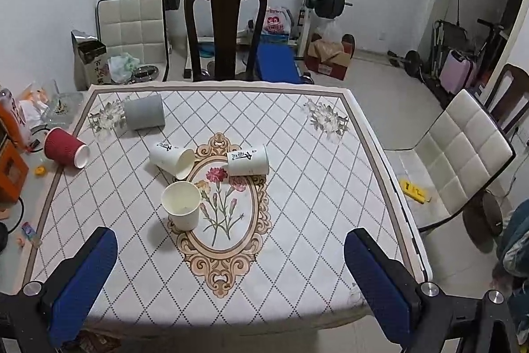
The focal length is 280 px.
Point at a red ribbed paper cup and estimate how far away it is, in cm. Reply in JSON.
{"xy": [65, 149], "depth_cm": 59.5}
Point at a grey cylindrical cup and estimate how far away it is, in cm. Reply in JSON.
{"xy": [144, 112], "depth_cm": 68.7}
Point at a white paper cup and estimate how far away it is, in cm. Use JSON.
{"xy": [181, 199], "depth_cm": 52.3}
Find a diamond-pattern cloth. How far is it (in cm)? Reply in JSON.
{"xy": [322, 183], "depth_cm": 64.3}
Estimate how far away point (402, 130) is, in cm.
191.2
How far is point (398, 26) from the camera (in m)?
2.43
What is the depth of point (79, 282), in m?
0.08
